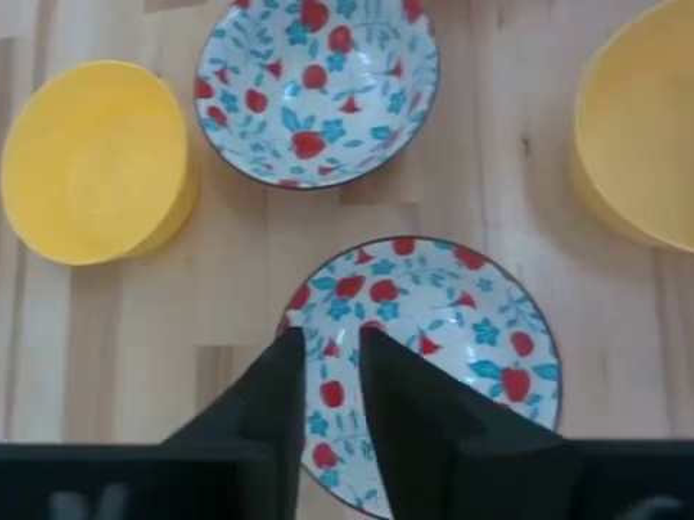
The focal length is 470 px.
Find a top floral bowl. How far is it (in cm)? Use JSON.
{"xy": [318, 70], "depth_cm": 27.4}
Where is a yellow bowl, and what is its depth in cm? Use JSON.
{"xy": [100, 181], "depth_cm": 30.7}
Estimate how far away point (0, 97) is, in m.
0.34
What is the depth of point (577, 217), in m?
0.24
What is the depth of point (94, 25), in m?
0.33
